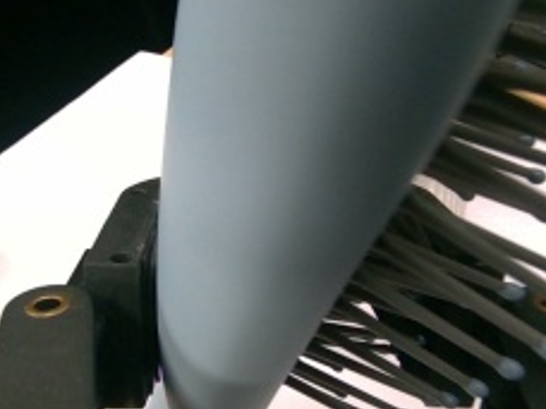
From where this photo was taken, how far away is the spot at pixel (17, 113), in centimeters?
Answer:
It's roughly 114 cm from the lens.
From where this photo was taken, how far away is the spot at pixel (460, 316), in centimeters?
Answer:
It's roughly 8 cm from the lens.
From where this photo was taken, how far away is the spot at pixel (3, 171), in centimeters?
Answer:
It's roughly 51 cm from the lens.
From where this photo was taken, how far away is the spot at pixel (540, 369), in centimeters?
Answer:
It's roughly 6 cm from the lens.
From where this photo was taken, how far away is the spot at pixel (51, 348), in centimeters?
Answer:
It's roughly 6 cm from the lens.
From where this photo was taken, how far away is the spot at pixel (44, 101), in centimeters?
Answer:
It's roughly 119 cm from the lens.
